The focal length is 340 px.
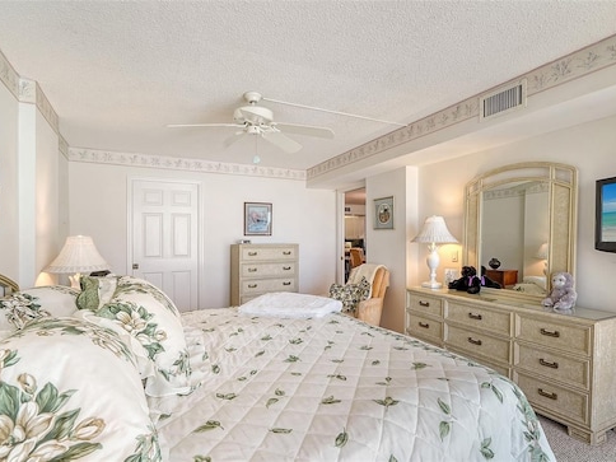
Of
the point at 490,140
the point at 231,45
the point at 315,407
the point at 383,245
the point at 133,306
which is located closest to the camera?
the point at 315,407

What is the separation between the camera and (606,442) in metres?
2.02

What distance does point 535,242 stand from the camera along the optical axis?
8.74 ft

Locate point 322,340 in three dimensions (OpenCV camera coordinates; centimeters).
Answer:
(9, 63, 193)

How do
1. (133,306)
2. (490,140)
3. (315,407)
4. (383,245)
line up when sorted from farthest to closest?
(383,245) → (490,140) → (133,306) → (315,407)

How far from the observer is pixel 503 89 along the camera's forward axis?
7.67 feet

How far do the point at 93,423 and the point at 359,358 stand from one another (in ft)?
3.92

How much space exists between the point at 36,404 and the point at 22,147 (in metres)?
2.26

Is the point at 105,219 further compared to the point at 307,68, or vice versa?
the point at 105,219

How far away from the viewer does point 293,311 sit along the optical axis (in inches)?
95.4

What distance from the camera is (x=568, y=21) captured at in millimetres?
1678

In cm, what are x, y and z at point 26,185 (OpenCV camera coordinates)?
(-188, -31, 229)

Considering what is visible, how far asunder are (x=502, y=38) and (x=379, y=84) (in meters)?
0.77

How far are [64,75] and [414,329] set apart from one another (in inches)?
138

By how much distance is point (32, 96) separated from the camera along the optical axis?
2.30 metres

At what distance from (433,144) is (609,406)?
2.21 metres

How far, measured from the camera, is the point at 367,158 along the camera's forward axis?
12.8 feet

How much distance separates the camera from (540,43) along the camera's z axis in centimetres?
188

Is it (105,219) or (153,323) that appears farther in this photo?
(105,219)

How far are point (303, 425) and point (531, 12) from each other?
6.84ft

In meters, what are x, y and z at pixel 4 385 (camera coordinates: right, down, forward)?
(-0.60, 0.31, 0.68)

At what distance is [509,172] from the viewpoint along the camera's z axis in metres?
2.90

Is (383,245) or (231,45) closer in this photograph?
(231,45)
